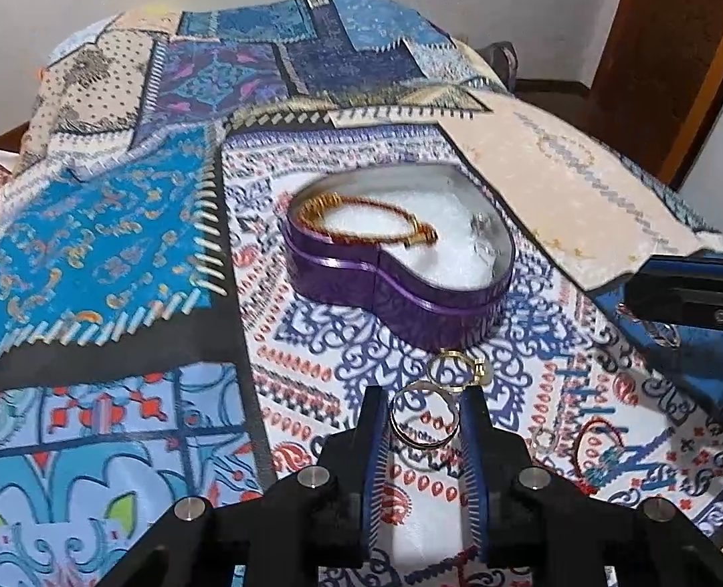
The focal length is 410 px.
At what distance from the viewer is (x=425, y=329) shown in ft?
0.516

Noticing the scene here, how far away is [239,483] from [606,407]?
0.144 meters

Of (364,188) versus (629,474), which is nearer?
(629,474)

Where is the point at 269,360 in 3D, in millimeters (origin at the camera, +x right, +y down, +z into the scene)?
(-40, 28, 170)

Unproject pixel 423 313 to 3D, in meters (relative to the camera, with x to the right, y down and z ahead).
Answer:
(0.023, 0.007, 0.151)

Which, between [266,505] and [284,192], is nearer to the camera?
[266,505]

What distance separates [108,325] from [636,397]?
0.239 m

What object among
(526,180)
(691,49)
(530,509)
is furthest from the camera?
(691,49)

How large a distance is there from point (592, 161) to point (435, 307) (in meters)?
0.259

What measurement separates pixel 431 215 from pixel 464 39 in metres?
1.711

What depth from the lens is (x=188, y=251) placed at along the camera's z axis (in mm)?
203

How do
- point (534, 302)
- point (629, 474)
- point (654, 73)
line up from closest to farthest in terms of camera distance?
1. point (629, 474)
2. point (534, 302)
3. point (654, 73)

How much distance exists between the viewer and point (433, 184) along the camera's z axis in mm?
208

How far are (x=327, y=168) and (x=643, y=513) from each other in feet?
0.804

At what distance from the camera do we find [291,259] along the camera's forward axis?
0.172 meters

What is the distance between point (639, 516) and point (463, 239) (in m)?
0.144

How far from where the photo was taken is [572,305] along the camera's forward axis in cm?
17.8

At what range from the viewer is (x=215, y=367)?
6.40 inches

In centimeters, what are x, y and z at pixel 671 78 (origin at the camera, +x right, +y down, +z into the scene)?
(131.4, -97.4, 124.0)

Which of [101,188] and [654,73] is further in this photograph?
[654,73]

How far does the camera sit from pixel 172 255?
0.202 m

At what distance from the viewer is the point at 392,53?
0.586 metres

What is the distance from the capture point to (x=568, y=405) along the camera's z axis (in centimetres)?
14.2
